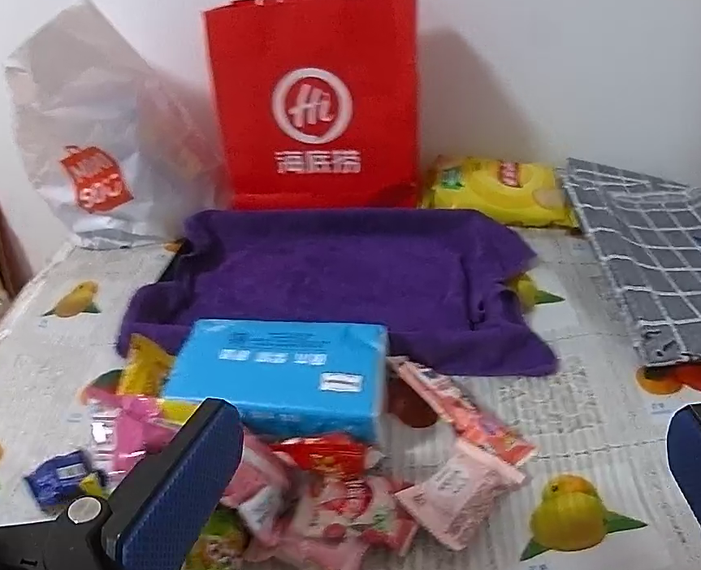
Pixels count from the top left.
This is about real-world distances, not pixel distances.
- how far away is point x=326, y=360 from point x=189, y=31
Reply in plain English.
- Measured in 3D, the distance from point x=189, y=31 to point x=326, y=360 is 0.505 meters.
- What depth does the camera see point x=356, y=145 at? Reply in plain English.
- As far as I can tell, point x=356, y=145 is 0.526 meters from the camera.
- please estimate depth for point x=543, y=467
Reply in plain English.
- The range from the camera to point x=543, y=467 is 0.313 meters.
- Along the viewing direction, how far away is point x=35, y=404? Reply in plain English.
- Looking through the camera, point x=35, y=404 is about 0.404 meters away.
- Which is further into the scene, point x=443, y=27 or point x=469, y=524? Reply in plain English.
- Between point x=443, y=27 and point x=469, y=524, the one lying at greater depth is point x=443, y=27.
